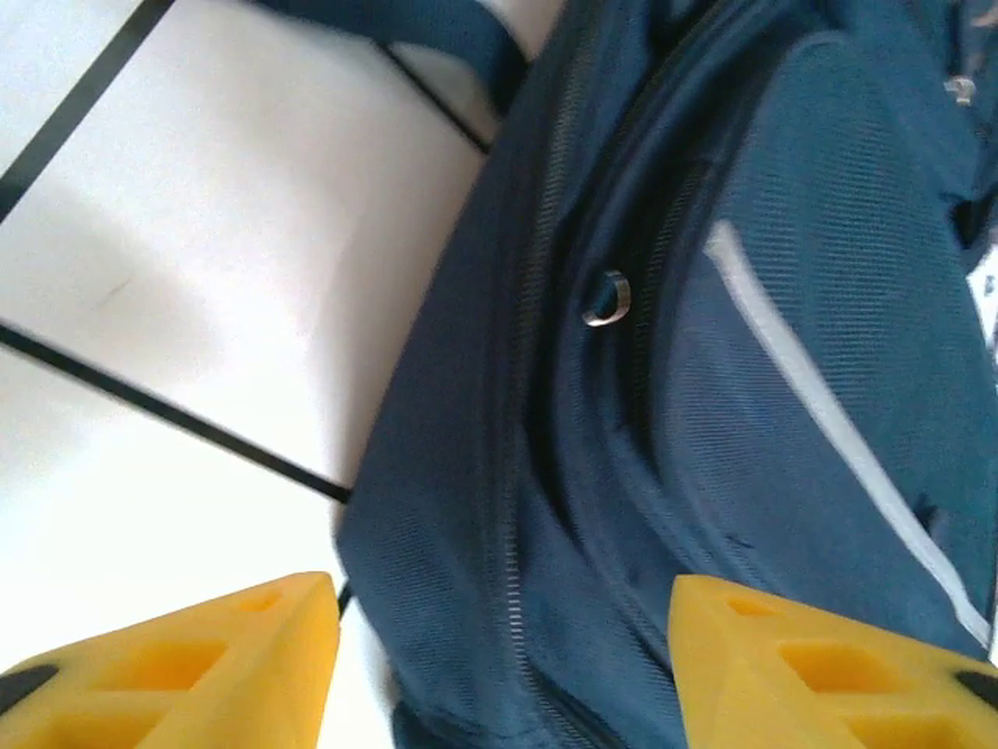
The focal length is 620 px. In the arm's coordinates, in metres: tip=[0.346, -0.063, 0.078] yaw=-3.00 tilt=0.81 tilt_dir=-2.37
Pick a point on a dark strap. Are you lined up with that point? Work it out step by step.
Dark strap: pixel (462, 30)
Spot straight below the gripper: (317, 517)
Offset right in the image ~ 0.031 m
Offset up in the image ~ 0.119 m
Image right, in the arm's axes = (cos(yaw), sin(yaw)) = (cos(-3.00), sin(-3.00)) = (-0.990, -0.141)
Image up, in the arm's axes = (-sin(yaw), cos(yaw)) = (0.141, -0.990)
Move = offset right * image right + offset up * image up = 0.031 * (-0.990, -0.141) + 0.119 * (0.141, -0.990) = (-0.014, -0.122) m
Goal = tip + move = (0.346, -0.063) + (-0.014, -0.122) = (0.332, -0.185) m
Length of the move = sqrt((-0.014)**2 + (-0.122)**2) = 0.123 m
Lined up (within 0.02 m)? 0.123 >= 0.02, so no
